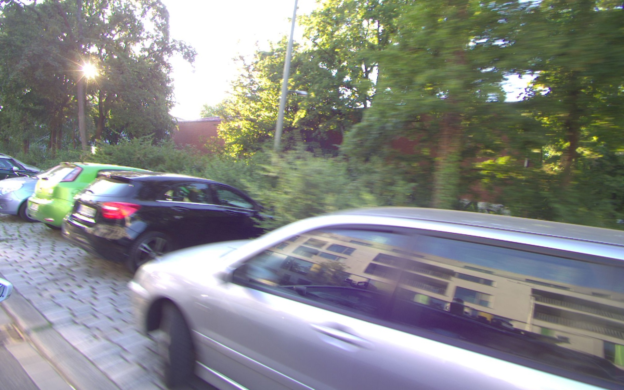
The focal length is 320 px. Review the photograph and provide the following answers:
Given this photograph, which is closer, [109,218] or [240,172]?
[109,218]

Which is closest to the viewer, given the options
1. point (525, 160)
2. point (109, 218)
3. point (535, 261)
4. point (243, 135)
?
point (535, 261)

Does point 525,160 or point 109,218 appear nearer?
point 109,218

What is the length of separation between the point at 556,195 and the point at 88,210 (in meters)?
7.28

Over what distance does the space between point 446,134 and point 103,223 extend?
515 cm

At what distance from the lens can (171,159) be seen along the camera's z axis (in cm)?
1213

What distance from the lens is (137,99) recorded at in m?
18.1

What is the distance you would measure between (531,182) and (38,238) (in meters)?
9.11

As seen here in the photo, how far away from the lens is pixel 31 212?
242 inches

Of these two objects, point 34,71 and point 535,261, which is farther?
point 34,71

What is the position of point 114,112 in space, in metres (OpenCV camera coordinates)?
(-11.30, -5.00, 18.20)

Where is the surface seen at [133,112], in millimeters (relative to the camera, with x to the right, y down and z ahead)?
(-10244, -4970, 18211)

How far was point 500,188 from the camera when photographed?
610 centimetres

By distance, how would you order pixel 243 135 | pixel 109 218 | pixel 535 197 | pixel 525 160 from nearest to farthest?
pixel 109 218 < pixel 535 197 < pixel 525 160 < pixel 243 135

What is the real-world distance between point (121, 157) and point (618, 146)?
564 inches

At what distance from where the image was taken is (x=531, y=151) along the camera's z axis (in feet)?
27.6

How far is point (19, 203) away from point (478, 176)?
10.1 metres

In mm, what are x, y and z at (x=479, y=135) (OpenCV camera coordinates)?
(2464, -980, 4758)

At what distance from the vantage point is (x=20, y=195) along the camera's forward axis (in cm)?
726

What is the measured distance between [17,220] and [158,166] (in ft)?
15.8

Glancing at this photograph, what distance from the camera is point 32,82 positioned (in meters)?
15.8

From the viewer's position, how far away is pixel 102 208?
14.0 feet

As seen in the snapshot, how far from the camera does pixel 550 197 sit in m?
5.45
